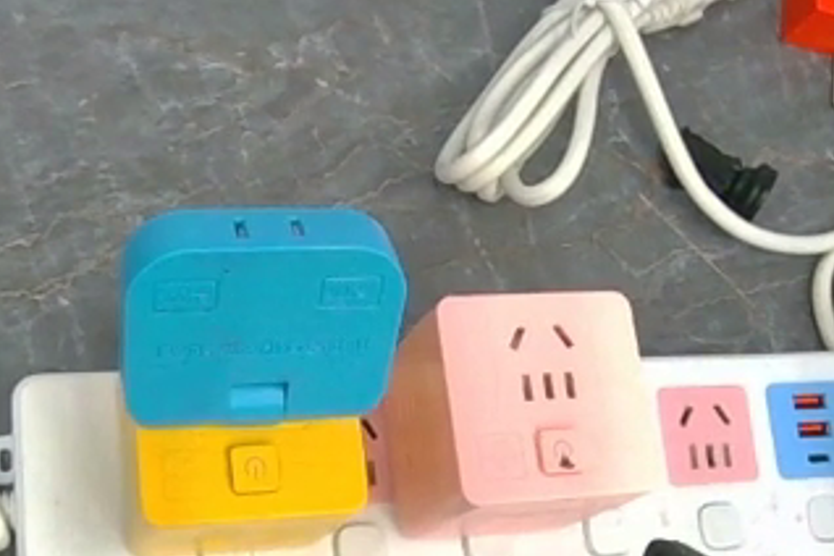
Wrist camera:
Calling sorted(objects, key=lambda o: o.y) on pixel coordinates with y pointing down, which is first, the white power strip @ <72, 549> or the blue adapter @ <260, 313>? the blue adapter
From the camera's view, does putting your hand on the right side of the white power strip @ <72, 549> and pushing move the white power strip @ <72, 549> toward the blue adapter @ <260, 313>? no
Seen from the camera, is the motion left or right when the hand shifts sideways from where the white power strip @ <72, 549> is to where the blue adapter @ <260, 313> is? right
